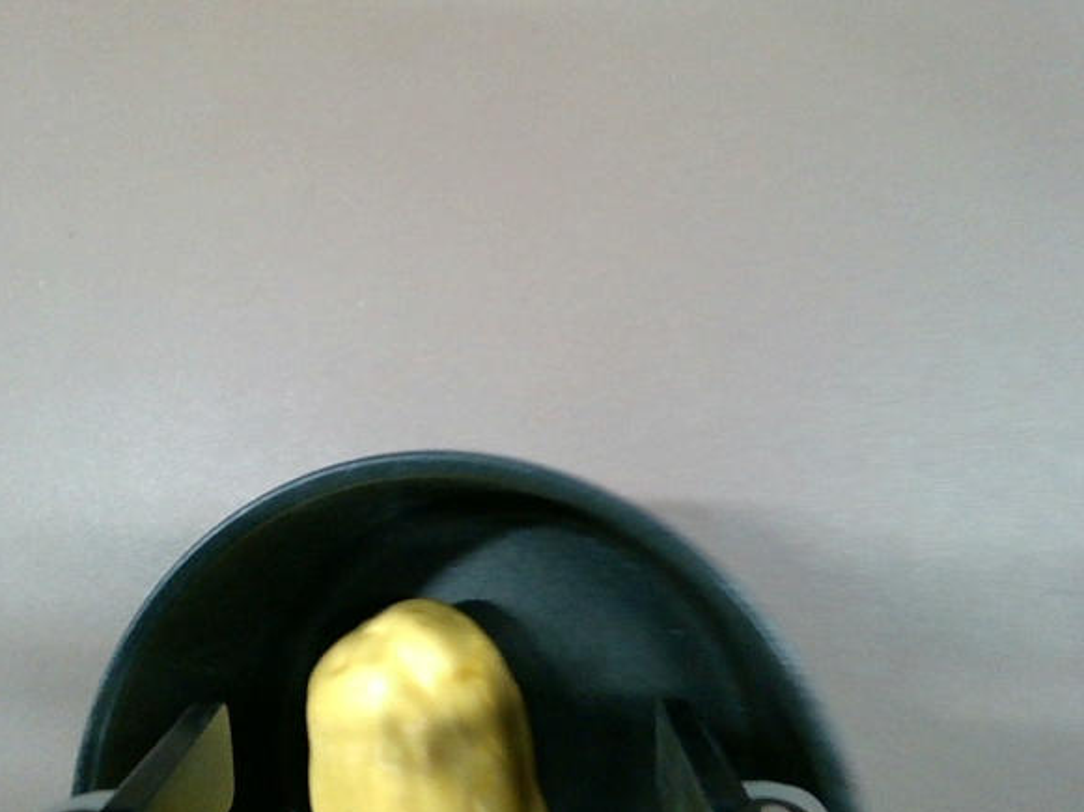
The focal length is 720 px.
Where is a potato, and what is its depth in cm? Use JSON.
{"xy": [428, 747], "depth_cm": 18.0}
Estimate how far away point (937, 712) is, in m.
0.205
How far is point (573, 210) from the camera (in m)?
0.244
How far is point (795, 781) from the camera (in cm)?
15.0
